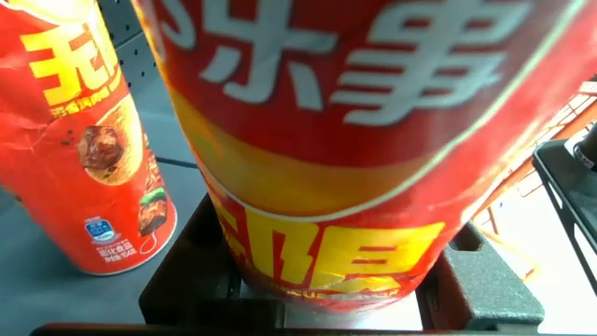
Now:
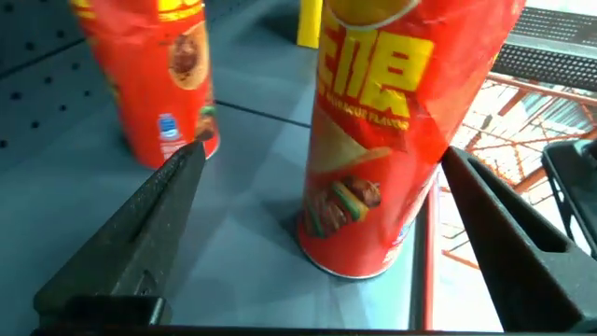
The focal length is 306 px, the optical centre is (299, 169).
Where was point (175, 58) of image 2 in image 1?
[90, 155]
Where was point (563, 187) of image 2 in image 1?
[561, 192]
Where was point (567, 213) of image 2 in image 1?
[569, 221]
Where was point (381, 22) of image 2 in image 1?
moved
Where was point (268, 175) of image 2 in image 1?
hidden
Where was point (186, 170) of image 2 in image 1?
on the gripper
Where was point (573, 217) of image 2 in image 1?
[575, 225]
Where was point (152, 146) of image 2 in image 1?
[86, 251]
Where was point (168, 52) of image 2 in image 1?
[77, 151]
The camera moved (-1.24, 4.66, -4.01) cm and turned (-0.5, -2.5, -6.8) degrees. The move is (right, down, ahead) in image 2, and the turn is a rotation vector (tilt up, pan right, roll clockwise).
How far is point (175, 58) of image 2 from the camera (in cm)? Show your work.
Same point in image 1: (90, 155)
Lens distortion: small
With the camera's turn undone = (90, 155) rotated by (0.5, 2.5, 6.8) degrees = (112, 130)
Shift in y = 130 − 58 = 72 px
Pixels from centre = 130 − 169 = -39 px
Depth = (focal length × move down − pixels from centre × move ahead) / shift = (306 × 4.66 − (-39) × (-4.01)) / 72 = (1425.96 − 156.39) / 72 = 1269.57 / 72 = 17.6 cm
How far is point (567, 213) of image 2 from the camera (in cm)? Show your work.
Same point in image 1: (569, 221)
Lens distortion: small
With the camera's turn undone = (569, 221) rotated by (0.5, 2.5, 6.8) degrees = (585, 254)
Shift in y = 254 − 213 = 41 px
Pixels from centre = 254 − 169 = 85 px
Depth = (focal length × move down − pixels from centre × move ahead) / shift = (306 × 4.66 − 85 × (-4.01)) / 41 = (1425.96 − (-340.85)) / 41 = 1766.81 / 41 = 43.1 cm
